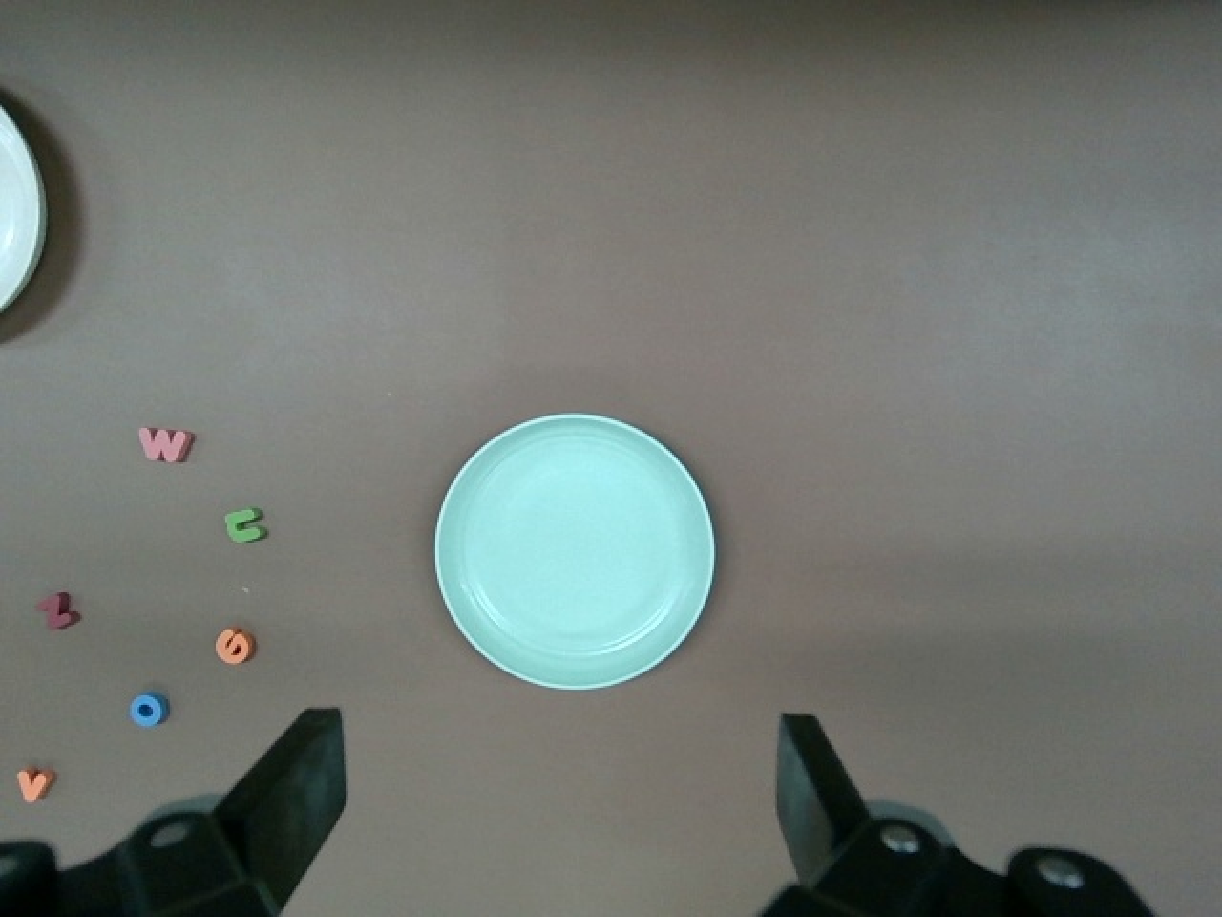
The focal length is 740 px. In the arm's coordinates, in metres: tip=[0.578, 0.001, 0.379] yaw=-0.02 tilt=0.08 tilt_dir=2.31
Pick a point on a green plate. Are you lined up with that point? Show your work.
Green plate: pixel (573, 551)
Spot straight below the gripper: (623, 512)
Gap right in the picture ≈ -0.036 m
Gap up in the picture ≈ -0.029 m
Picture right, in the arm's axes = (cos(yaw), sin(yaw)) = (cos(-0.02), sin(-0.02)) = (1.000, -0.020)
Picture up, in the arm's axes = (-sin(yaw), cos(yaw)) = (0.020, 1.000)
Move = gap right × picture right + gap up × picture up = -0.036 × (1.000, -0.020) + (-0.029) × (0.020, 1.000) = (-0.037, -0.028) m
Goal = tip + move = (0.578, 0.001) + (-0.037, -0.028) = (0.541, -0.027) m
Length of the move = √((-0.037)² + (-0.028)²) = 0.046 m
Lined up (within 0.02 m)? 0.046 ≥ 0.02, so no
